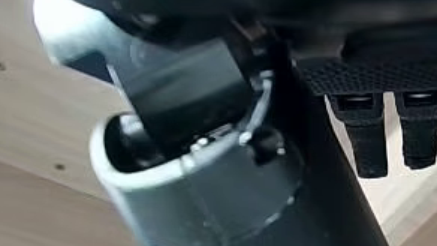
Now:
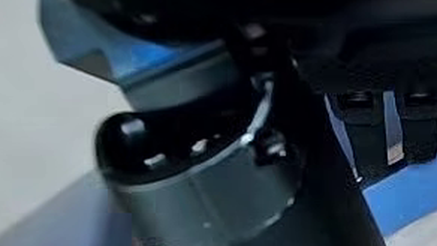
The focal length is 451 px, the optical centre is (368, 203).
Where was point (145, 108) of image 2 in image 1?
on the gripper
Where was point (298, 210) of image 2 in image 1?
on the gripper
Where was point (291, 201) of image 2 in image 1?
on the gripper
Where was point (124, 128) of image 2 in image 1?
on the gripper
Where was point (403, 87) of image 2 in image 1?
on the gripper
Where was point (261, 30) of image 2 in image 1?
on the gripper
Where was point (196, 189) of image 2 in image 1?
on the gripper
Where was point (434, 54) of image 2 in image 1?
on the gripper
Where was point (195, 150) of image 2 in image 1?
on the gripper
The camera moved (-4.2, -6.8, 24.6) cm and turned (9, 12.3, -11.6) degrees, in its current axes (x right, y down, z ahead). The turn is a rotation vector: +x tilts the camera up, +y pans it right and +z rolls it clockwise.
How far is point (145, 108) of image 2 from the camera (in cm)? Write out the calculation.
In image 1: it moves with the camera, so can't triangulate
Depth by eye ≈ 6.1 cm
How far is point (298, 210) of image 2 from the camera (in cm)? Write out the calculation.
In image 1: it moves with the camera, so can't triangulate
Depth by eye ≈ 6.3 cm
